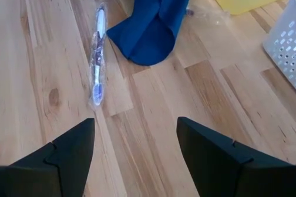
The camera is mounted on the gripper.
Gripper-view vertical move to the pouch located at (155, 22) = up
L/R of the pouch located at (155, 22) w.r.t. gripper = right
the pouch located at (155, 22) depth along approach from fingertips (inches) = 9
